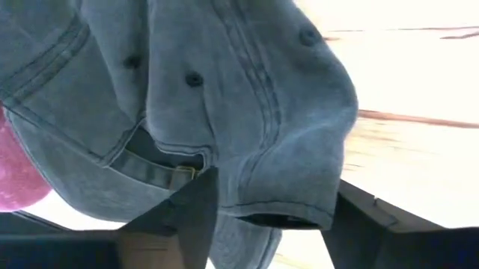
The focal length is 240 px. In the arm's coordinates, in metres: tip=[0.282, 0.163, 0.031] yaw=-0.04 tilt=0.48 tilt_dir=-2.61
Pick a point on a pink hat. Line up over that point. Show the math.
Pink hat: pixel (25, 187)
Spot straight below the gripper: (267, 175)
Offset right in the image ≈ -0.251 m
Offset up in the image ≈ -0.109 m
Image right, in the arm's axes = (cos(yaw), sin(yaw)) = (cos(-0.04), sin(-0.04)) = (0.999, -0.040)
Image up, in the arm's axes = (-sin(yaw), cos(yaw)) = (0.040, 0.999)
Move = offset right * image right + offset up * image up = -0.251 * (0.999, -0.040) + (-0.109) * (0.040, 0.999) = (-0.255, -0.099) m
New position = tip + move = (0.282, 0.163) + (-0.255, -0.099) = (0.027, 0.064) m
Distance to move = sqrt((-0.255)^2 + (-0.099)^2) = 0.274 m
Lined up to begin with (within 0.02 m)? 0.274 >= 0.02, so no
